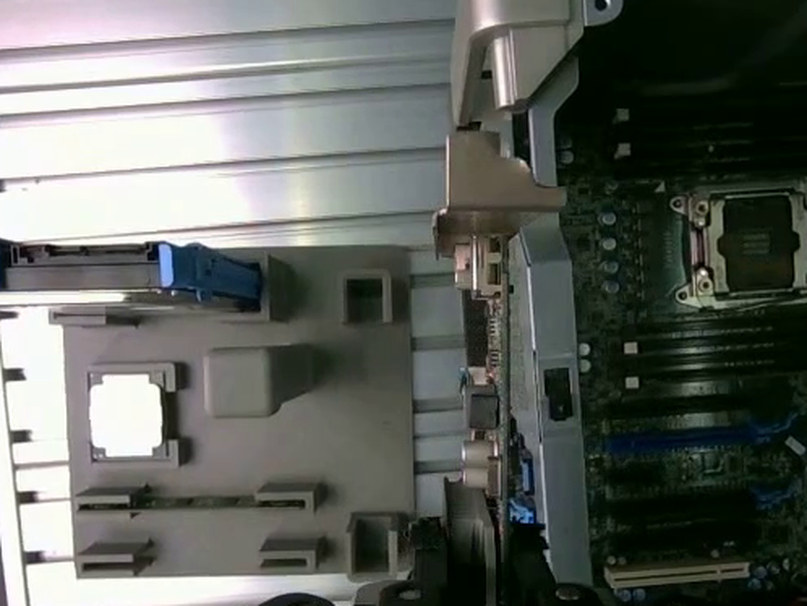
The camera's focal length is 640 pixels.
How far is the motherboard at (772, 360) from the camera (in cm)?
39.5
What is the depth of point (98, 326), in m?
0.40
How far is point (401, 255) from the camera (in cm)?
40.1
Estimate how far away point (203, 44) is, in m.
0.40
